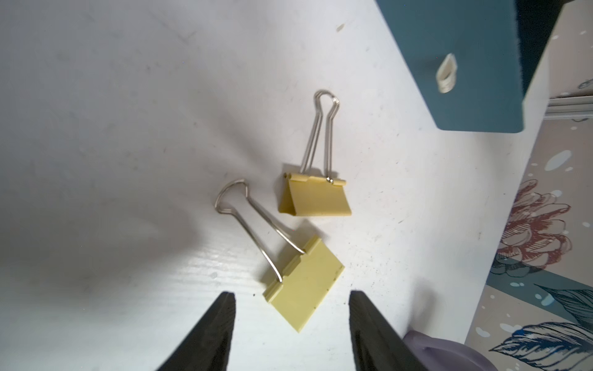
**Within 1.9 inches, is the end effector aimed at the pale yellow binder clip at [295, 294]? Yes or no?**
Yes

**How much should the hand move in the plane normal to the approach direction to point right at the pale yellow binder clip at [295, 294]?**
Move the gripper 0.1 inches to the right and 1.4 inches down.

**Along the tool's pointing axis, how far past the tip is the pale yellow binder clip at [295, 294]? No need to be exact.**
The pale yellow binder clip at [295, 294]: 1 inch.

